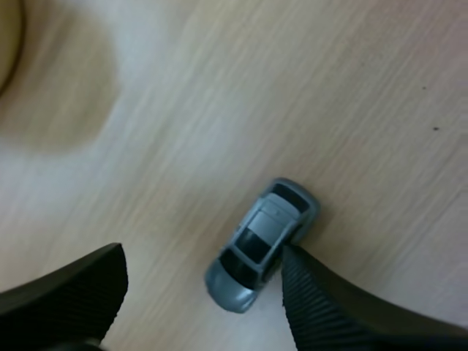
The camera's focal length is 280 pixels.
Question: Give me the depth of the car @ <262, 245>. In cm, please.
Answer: 11.4 cm.

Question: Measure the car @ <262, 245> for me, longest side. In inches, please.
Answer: Best guess, 2.5 in.

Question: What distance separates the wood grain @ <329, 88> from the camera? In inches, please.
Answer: It's 5.0 in away.

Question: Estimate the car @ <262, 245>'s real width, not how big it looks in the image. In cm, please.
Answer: Approximately 2.3 cm.

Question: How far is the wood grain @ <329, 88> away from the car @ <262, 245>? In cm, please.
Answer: Best guess: 7.6 cm.

